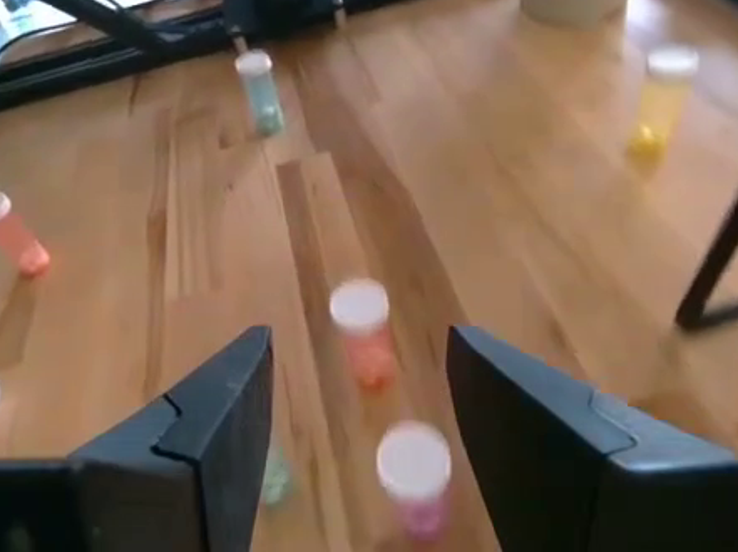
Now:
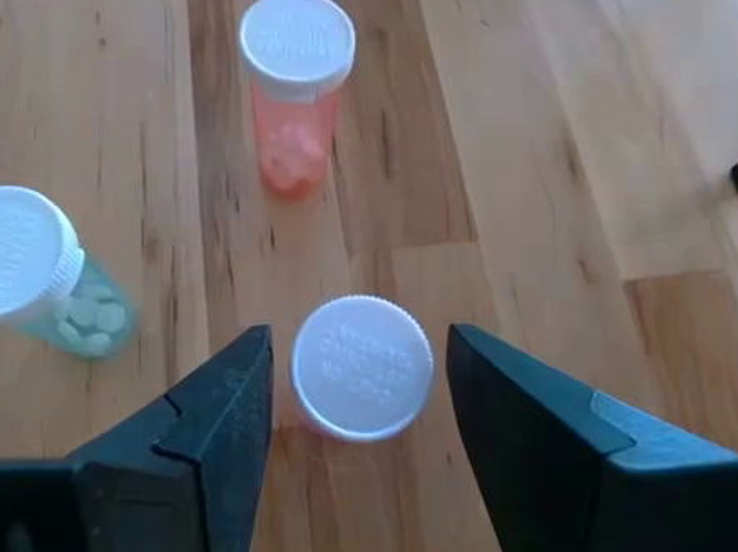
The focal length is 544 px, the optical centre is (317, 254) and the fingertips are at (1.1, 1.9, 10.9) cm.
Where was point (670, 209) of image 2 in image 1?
[635, 353]
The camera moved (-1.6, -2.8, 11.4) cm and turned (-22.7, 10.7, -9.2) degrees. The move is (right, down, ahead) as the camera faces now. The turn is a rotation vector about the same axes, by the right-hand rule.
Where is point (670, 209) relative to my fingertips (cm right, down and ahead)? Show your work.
In image 1: (635, 353)
Lens distortion: small
Without the rotation = (635, 353) rotated by (22.7, -10.7, 9.2) degrees = (507, 174)
Parallax in x = 507 − 670 = -163 px
Pixels from centre = 507 − 317 = 190 px
Depth = (focal length × move right − pixels from centre × move ahead) / parallax = (544 × (-1.6) − 190 × 11.4) / (-163) = (-870.4 − 2166) / (-163) = -3036.4 / (-163) = 18.6 cm
Right of the camera = (x − centre x) × depth / focal length = (670 − 317) × 18.6 / 544 = 12.1 cm
Down from the camera = (y − centre y) × depth / focal length = (209 − 254) × 18.6 / 544 = -1.5 cm
Offset = (right, down, depth) − fingertips = (12.1, -1.5, 18.6) − (1.1, 1.9, 10.9) = (11.0, -3.4, 7.7) cm
Between the fingers? no
